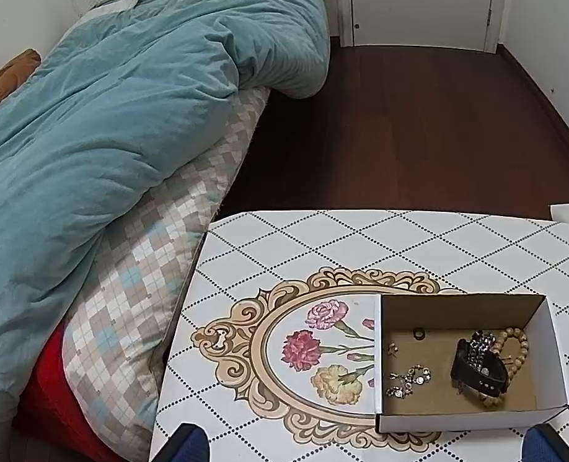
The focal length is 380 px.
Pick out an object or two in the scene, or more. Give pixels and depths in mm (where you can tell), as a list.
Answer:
- open white cardboard box (549, 352): 286 mm
- dark ring (418, 334)
- teal duvet (69, 155): 459 mm
- beige bead bracelet (516, 342)
- black watch (477, 373): 292 mm

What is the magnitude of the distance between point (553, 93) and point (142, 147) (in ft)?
5.414

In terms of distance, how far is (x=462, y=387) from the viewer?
33.0 centimetres

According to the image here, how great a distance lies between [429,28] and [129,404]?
2307 millimetres

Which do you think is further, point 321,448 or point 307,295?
point 307,295

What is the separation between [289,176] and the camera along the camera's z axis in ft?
4.300

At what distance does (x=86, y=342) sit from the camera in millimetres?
418

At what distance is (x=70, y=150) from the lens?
461 mm

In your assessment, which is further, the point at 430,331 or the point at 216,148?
the point at 216,148

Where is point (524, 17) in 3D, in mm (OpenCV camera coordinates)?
(1123, -1216, 1478)

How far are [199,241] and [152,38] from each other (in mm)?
815

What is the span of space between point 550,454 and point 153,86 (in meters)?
0.649

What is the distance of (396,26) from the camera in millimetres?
1962

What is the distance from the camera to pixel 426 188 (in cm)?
117.0

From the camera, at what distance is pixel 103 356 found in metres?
0.415

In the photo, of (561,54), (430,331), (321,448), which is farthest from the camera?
(561,54)

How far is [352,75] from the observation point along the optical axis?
180.4 cm

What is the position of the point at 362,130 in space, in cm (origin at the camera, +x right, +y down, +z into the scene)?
(28.9, -40.2, 144.0)
